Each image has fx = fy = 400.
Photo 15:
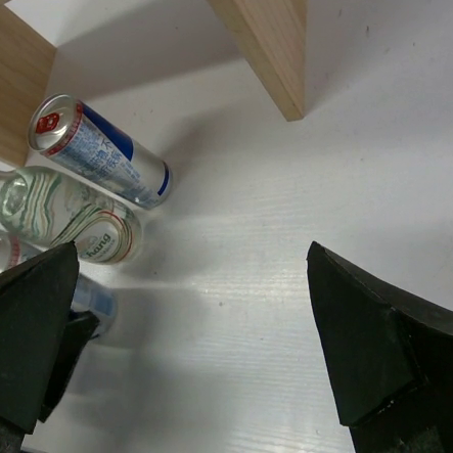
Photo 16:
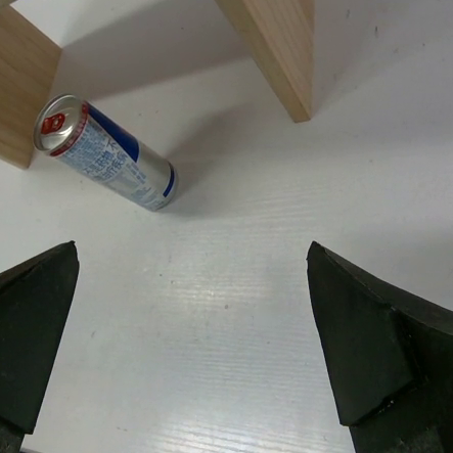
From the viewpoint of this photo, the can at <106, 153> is 31.9 centimeters away.
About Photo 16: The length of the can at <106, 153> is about 13.6 centimeters.
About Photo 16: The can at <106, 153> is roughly 4.9 centimeters across.
